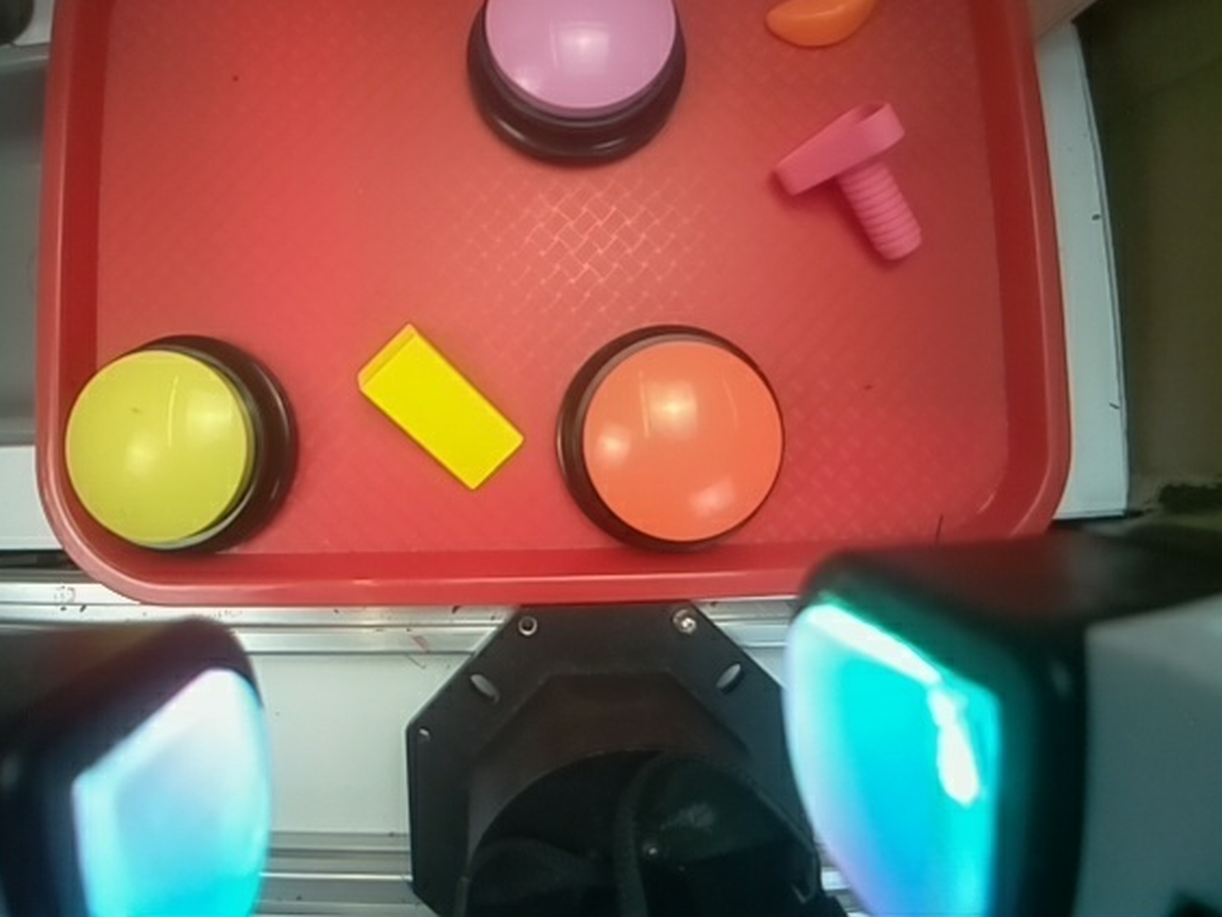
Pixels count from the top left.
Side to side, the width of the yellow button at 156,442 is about 7 centimetres.
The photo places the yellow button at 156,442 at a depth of 24 centimetres.
